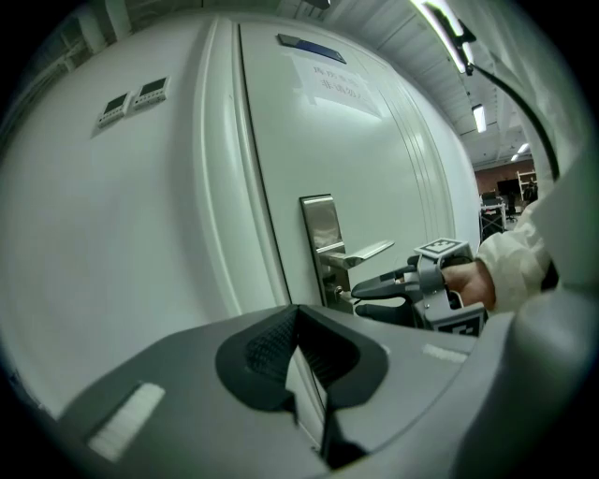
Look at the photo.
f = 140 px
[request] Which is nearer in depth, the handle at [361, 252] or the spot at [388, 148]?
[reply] the handle at [361, 252]
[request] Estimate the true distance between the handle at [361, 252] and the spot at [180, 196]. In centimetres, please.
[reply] 31.6 centimetres
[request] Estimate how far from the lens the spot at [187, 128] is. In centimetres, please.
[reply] 17.4 centimetres
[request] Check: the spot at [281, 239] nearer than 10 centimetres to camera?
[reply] nope
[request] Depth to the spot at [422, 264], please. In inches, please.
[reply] 6.2 inches
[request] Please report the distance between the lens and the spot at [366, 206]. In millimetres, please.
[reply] 307 millimetres
